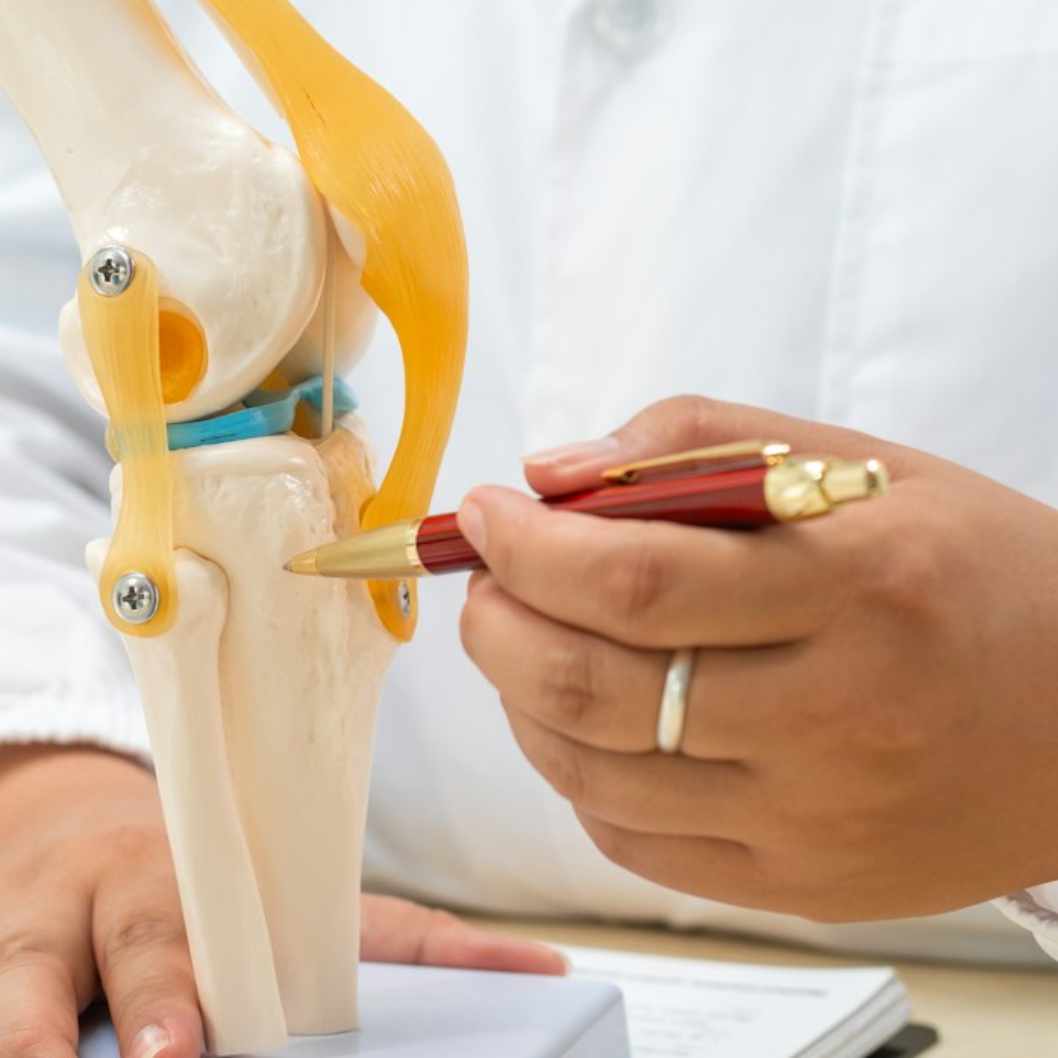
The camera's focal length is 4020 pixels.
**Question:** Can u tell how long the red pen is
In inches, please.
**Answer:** 4.6

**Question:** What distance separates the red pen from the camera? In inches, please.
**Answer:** 30.8

